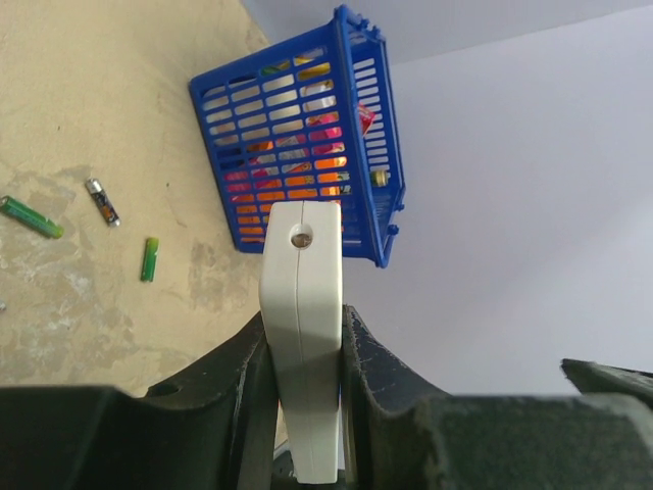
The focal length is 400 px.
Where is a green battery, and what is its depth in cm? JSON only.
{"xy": [150, 254], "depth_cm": 38.3}
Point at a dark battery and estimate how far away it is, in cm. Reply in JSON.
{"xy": [94, 186], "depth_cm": 32.7}
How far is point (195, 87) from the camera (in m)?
0.469
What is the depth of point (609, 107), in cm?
74.1
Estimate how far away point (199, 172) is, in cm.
48.4
